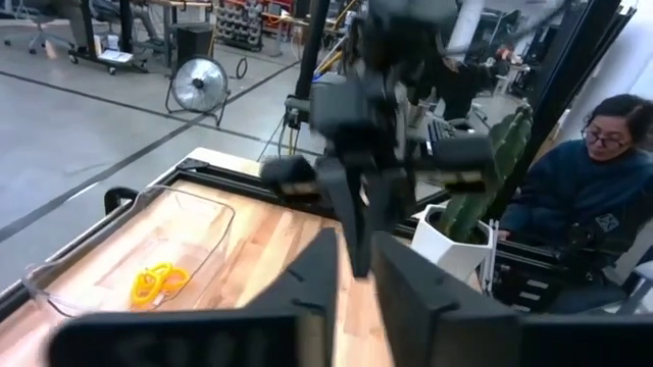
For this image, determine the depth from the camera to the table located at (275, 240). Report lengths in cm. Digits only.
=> 72.0
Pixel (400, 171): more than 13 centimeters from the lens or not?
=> Yes
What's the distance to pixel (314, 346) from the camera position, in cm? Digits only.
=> 5.1
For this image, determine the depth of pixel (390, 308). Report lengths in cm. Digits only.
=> 8.6
